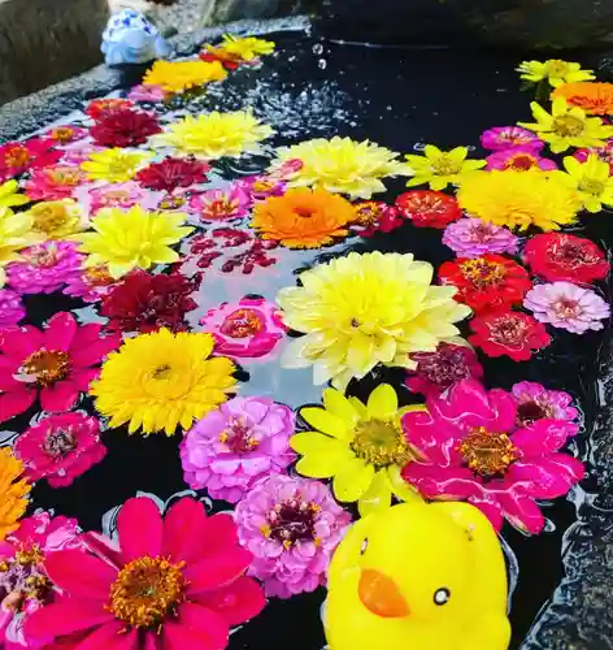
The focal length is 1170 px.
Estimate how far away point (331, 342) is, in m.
0.607
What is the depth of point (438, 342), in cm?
60.6
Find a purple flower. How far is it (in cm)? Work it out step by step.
Position in the image: (290, 533)
Edge pixels: (288, 476), (290, 596)
Size in the image = √((290 − 288)² + (596 − 476)²) = 120 px
Actual size ≈ 5.4 cm
Depth = focal length × actual size ÷ size in the image = 1170 × 5.4 ÷ 120 = 52.6 cm
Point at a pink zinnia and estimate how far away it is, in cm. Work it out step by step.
Position in the image: (151, 583)
Edge pixels: (31, 616), (250, 559)
Size in the image = √((250 − 31)² + (616 − 559)²) = 226 px
Actual size ≈ 9.5 cm
Depth = focal length × actual size ÷ size in the image = 1170 × 9.5 ÷ 226 = 49.2 cm
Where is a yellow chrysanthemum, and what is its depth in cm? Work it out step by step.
Position in the image: (366, 315)
Edge pixels: (288, 326), (465, 306)
Size in the image = √((465 − 288)² + (326 − 306)²) = 178 px
Actual size ≈ 9.3 cm
Depth = focal length × actual size ÷ size in the image = 1170 × 9.3 ÷ 178 = 61.1 cm
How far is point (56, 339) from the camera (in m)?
0.636
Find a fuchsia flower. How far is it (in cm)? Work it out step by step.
Position in the image: (488, 455)
Edge pixels: (403, 419), (569, 489)
Size in the image = √((569 − 403)² + (489 − 419)²) = 180 px
Actual size ≈ 8.4 cm
Depth = focal length × actual size ÷ size in the image = 1170 × 8.4 ÷ 180 = 54.6 cm
